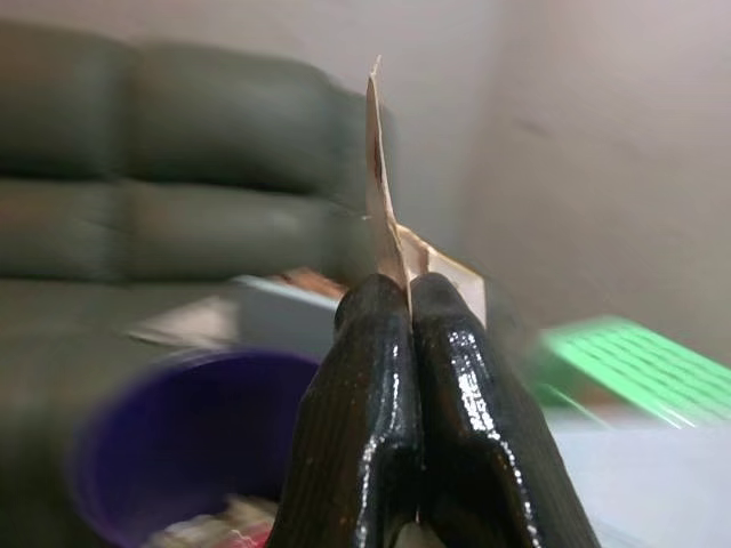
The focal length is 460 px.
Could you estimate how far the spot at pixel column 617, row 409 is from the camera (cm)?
Estimated at 61 cm.
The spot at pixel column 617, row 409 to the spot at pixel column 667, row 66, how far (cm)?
Roughly 69 cm.
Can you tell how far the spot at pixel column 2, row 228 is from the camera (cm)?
Approximately 100 cm.
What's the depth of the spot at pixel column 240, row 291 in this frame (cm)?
The camera is 73 cm from the spot at pixel column 240, row 291.
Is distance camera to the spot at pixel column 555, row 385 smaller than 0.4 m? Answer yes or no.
No.
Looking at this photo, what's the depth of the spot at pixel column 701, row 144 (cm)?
That's 82 cm.
